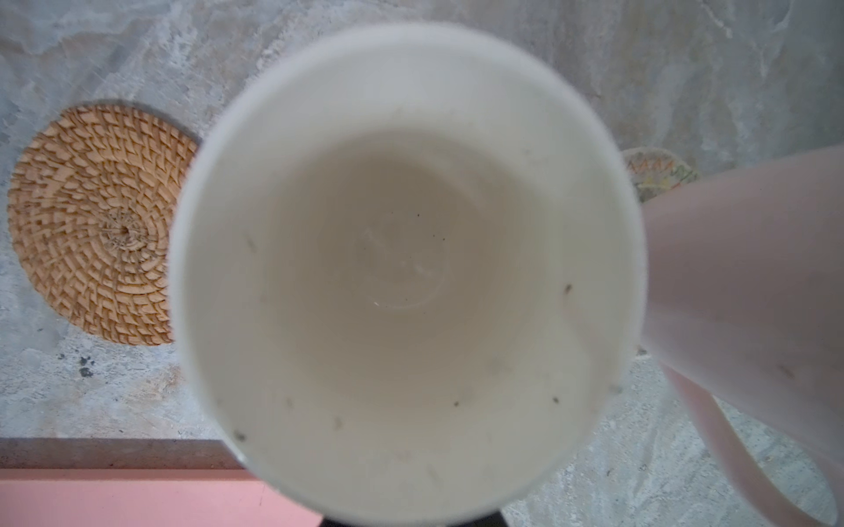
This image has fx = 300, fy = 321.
Horizontally, the pink mug near (740, 297) is offset from the gripper to the right.
Only counting the approach direction, the pink mug near (740, 297) is forward of the fingertip plane by 0.2 in.
To point right at the pink mug near (740, 297), the image-frame shift for the gripper is up.
